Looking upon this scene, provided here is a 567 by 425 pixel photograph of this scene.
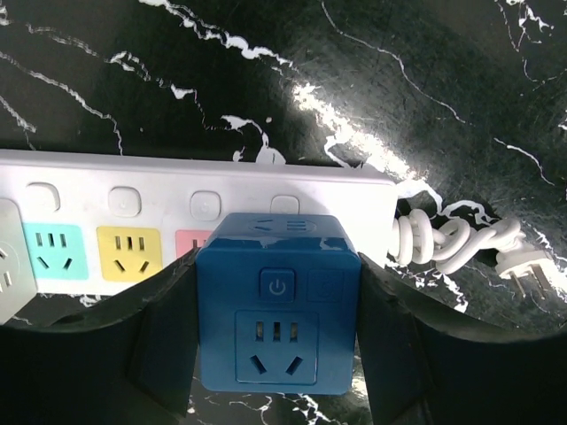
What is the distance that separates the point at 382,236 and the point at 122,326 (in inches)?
6.04

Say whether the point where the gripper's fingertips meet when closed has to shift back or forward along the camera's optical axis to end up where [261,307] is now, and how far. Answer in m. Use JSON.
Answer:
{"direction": "back", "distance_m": 0.024}

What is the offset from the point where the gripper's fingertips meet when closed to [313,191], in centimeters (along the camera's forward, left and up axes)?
(3.3, -1.7, 3.2)

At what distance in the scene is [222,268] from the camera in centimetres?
12.2

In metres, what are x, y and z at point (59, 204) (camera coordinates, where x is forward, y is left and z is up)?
(0.181, 0.119, 0.006)

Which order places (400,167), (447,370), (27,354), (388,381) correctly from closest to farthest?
(27,354), (447,370), (388,381), (400,167)

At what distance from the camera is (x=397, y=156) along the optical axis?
0.208 meters

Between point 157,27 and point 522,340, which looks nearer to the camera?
point 522,340

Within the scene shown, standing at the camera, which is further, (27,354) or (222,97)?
(222,97)

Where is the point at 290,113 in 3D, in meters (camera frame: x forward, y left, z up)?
(0.196, -0.003, 0.058)

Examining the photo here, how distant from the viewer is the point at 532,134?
207 mm

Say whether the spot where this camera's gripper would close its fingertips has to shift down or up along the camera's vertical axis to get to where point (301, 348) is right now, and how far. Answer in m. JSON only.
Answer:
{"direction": "down", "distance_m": 0.030}

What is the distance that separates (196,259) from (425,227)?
13.2cm

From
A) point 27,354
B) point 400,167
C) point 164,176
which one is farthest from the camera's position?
point 400,167

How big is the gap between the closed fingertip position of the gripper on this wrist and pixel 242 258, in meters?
0.031

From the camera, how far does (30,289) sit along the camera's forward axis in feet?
0.624

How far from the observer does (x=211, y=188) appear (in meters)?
0.179

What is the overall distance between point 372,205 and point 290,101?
7.4 cm

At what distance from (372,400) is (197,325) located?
6.6 centimetres

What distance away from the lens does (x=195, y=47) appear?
182 millimetres

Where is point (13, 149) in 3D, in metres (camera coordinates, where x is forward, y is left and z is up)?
(0.197, 0.156, 0.038)

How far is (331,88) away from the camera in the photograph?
0.193 meters

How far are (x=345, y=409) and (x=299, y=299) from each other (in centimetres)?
20.6

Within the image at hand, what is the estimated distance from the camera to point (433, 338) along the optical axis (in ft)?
0.234

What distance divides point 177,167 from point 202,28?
7.4cm

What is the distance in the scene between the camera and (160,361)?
87 millimetres

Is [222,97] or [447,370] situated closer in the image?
[447,370]
